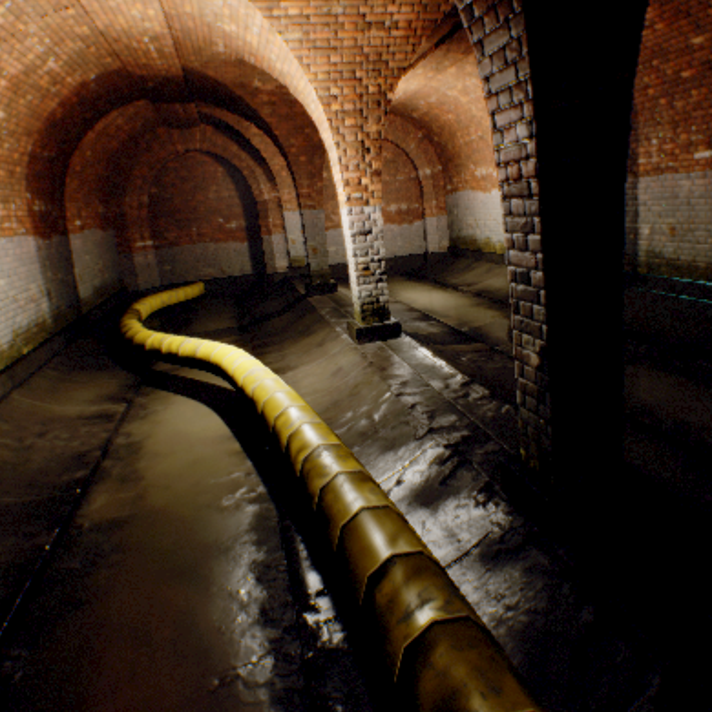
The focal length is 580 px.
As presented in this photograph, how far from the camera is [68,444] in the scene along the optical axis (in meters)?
6.48

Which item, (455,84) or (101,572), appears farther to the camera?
(455,84)

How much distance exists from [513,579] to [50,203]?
1049cm

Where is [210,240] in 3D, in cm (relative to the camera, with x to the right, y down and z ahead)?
(-421, -344, 1727)

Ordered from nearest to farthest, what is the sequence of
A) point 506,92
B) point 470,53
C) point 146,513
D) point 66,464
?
point 506,92 < point 146,513 < point 66,464 < point 470,53

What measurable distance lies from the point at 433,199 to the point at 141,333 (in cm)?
1104

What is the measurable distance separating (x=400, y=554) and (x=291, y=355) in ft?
21.2

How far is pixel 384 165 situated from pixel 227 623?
1579 centimetres

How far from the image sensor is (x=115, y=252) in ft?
52.4

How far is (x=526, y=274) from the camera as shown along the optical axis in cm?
305

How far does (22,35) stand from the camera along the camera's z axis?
22.0 ft

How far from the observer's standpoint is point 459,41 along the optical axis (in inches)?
361

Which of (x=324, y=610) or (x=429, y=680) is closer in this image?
(x=429, y=680)

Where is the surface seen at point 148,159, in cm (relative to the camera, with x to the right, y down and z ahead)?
(-553, -531, 1582)

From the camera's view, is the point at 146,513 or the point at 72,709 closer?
the point at 72,709

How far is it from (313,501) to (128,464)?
3135mm

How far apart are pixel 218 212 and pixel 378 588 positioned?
1595 centimetres

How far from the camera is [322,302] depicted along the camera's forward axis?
461 inches

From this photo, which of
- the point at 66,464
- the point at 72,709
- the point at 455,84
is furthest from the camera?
the point at 455,84

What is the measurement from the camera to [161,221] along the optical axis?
16889 millimetres

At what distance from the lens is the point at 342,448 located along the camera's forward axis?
4.06 meters

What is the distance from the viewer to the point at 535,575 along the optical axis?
295 cm

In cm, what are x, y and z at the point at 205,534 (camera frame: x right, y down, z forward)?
(-113, 135, 462)
